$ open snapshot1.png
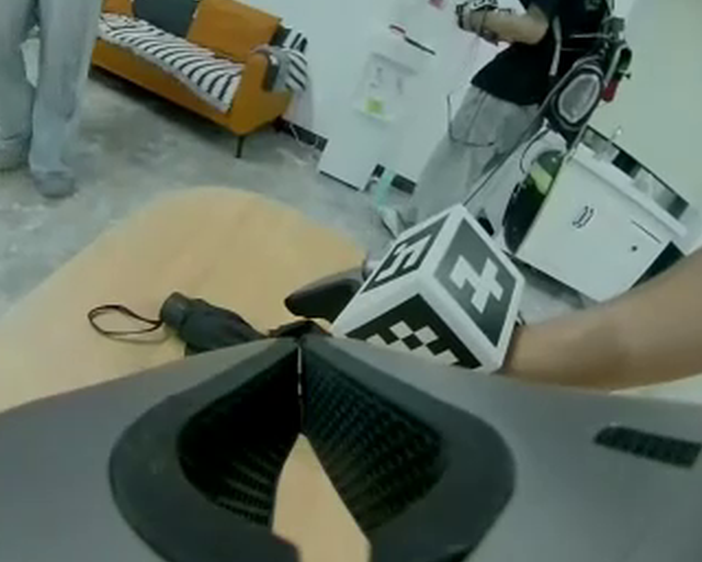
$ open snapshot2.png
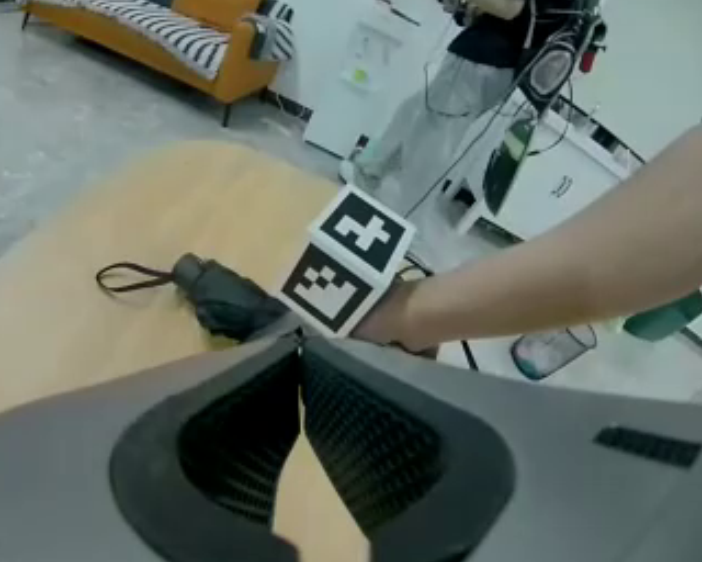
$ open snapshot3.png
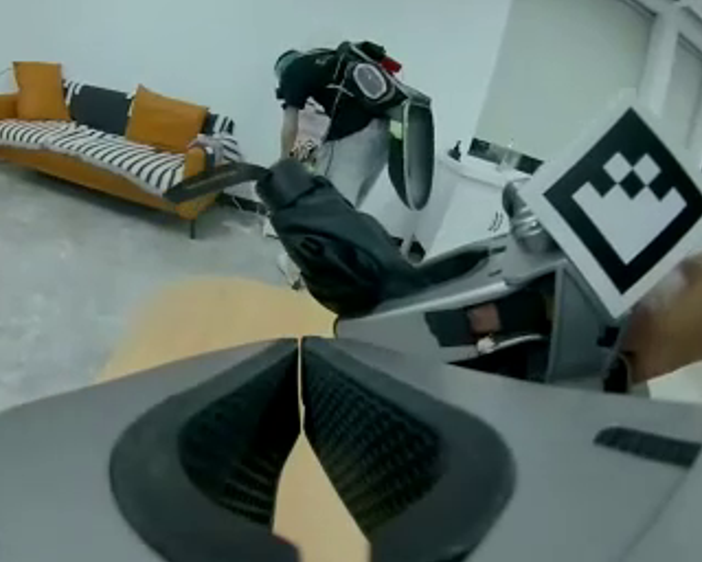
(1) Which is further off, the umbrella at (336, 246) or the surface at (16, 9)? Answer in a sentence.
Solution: Of the umbrella at (336, 246) and the surface at (16, 9), the one farther from the camera is the surface at (16, 9).
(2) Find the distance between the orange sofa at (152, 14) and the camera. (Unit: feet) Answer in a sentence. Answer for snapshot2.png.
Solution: The z-distance from the camera to the orange sofa at (152, 14) is 3.6 ft.
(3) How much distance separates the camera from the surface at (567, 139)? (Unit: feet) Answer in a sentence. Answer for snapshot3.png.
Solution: The estimated depth of the surface at (567, 139) from the camera is 7.7 ft.
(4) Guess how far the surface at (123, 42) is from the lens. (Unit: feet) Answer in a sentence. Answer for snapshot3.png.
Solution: The range from the camera to the surface at (123, 42) is 5.0 ft.
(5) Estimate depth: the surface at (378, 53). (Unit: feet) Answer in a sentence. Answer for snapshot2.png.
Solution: The distance between the lens and the surface at (378, 53) is 4.6 ft.
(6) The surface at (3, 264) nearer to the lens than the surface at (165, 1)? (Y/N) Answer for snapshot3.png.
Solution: Y
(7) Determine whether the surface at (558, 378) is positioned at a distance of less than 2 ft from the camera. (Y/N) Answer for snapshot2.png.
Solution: N
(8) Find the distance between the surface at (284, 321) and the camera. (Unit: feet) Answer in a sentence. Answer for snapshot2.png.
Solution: The surface at (284, 321) has a depth from the camera of 1.0 ft.
